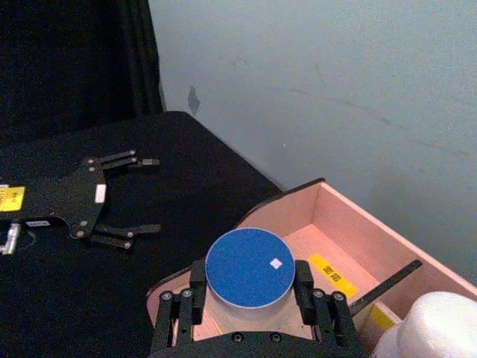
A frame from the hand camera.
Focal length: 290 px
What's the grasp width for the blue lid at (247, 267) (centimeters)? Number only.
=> 4.7
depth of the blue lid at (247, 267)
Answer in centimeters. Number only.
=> 15.4
